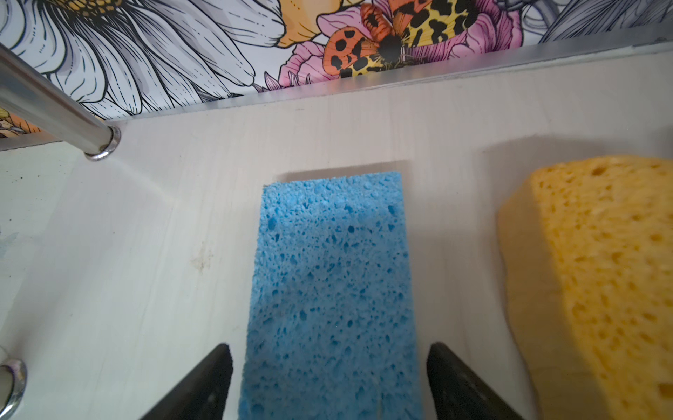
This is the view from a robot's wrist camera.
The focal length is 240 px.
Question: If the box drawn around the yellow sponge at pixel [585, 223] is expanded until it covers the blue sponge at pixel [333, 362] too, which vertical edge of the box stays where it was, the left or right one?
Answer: right

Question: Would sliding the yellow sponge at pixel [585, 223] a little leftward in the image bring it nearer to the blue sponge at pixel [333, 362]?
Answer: yes

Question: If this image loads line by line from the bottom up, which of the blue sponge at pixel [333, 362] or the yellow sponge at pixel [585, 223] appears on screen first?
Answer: the blue sponge

